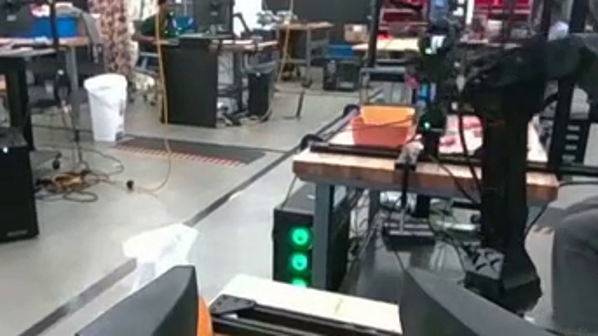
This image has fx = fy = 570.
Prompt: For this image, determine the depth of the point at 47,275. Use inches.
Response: About 111.2 in.

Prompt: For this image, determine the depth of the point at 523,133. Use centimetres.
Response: 64.6 cm from the camera.

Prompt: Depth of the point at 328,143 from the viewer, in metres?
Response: Depth: 2.022 m.

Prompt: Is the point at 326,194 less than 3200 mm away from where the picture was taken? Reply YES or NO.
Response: YES

